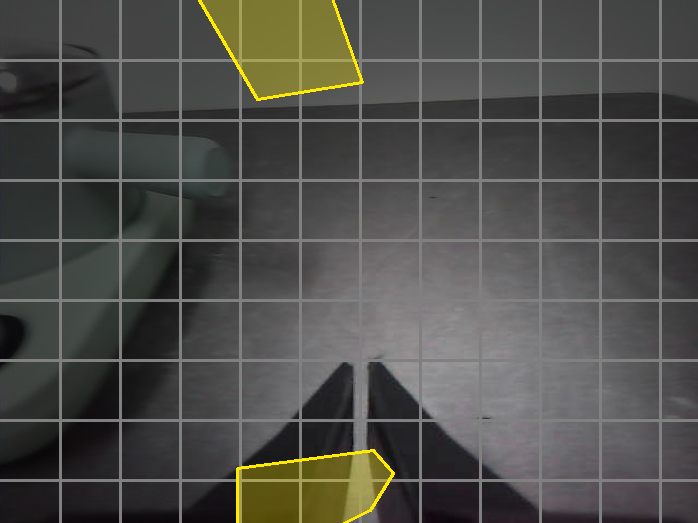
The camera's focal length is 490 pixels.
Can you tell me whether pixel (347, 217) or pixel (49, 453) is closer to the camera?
Pixel (49, 453)

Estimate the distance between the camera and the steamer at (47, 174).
26 centimetres

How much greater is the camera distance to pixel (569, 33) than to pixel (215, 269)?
24 centimetres

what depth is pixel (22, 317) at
24 centimetres

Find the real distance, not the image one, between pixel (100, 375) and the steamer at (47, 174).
11 centimetres

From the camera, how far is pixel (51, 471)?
24 centimetres

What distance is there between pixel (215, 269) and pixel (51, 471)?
17 centimetres

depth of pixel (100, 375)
25 centimetres

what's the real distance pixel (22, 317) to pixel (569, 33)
64 centimetres

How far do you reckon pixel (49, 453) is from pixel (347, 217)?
27 centimetres

